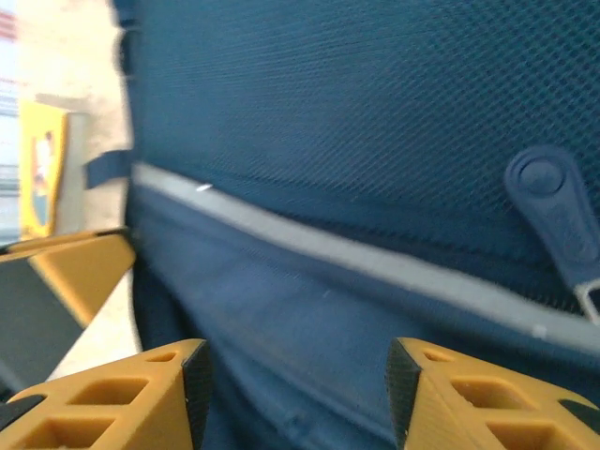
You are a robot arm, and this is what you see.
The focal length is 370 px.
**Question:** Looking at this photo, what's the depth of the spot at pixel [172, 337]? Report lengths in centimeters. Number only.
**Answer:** 19.0

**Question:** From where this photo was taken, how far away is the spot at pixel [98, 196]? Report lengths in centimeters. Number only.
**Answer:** 34.6

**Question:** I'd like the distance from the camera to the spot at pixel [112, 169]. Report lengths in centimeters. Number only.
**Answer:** 32.3

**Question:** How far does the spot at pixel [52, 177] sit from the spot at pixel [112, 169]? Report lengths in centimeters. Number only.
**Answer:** 9.2

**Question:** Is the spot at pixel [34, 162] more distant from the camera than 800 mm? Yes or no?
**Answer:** No

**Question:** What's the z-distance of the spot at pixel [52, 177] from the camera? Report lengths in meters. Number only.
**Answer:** 0.365

